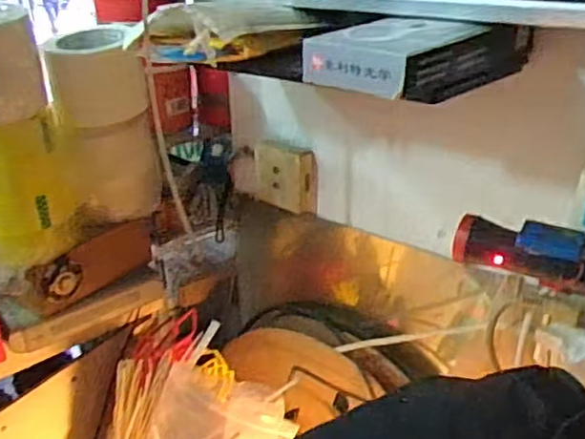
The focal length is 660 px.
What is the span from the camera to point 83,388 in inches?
35.30

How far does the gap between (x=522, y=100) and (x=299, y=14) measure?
0.24 meters

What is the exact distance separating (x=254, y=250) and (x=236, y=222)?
0.07 m

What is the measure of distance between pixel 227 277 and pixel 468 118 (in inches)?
21.19

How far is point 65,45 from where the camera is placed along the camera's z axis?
76.0 centimetres

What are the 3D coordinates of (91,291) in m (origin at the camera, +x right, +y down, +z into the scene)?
(-0.263, 0.094, 0.845)

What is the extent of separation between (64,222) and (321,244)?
506 millimetres

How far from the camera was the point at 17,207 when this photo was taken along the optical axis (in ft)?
2.39

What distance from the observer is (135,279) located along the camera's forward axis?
89.5 cm

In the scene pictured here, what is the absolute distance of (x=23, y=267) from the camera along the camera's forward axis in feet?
2.45

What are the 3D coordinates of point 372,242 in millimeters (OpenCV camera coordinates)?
(142, 42, 1173)

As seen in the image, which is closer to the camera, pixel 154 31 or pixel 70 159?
pixel 154 31

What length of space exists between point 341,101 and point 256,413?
37.4 cm

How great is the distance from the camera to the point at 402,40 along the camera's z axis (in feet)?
1.72

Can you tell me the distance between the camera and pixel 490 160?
69.4 cm

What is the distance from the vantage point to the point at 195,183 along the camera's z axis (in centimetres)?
103.5

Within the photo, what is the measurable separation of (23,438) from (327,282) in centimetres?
53.6

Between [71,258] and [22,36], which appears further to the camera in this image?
[71,258]

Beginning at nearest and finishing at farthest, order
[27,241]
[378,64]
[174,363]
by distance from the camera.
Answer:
[378,64] < [27,241] < [174,363]

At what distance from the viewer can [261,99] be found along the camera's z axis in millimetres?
877

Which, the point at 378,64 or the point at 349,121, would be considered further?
the point at 349,121

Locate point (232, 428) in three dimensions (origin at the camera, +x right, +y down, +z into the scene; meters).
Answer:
(-0.071, 0.246, 0.772)

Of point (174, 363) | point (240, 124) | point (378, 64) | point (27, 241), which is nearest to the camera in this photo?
point (378, 64)
